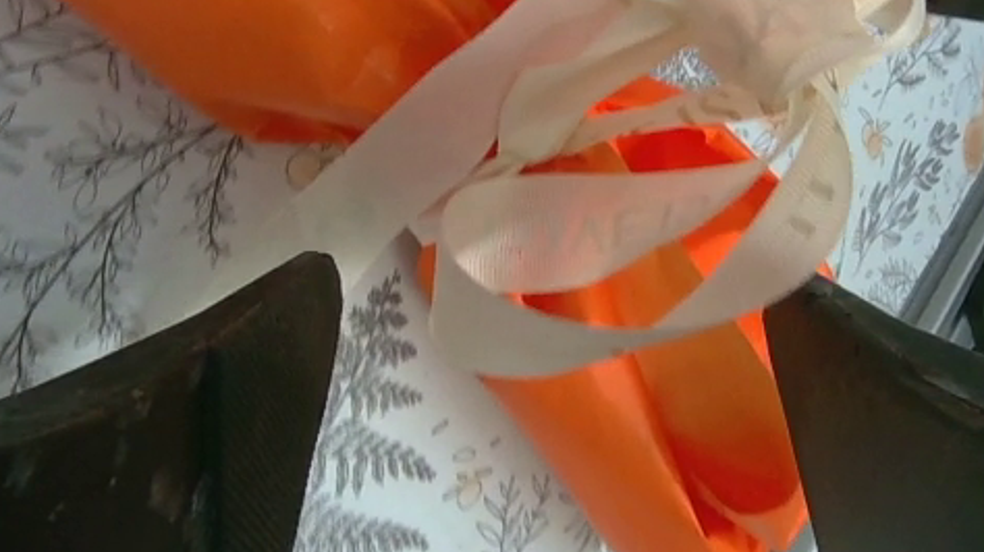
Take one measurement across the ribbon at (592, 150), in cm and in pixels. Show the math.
Actual span ~ 6.4 cm
Edge pixels: (487, 30), (739, 317)
Apparent span = sqrt((739 - 487)**2 + (317 - 30)**2) = 382 px
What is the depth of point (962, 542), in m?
0.076
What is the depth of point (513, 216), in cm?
15.1
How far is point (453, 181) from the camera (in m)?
0.156
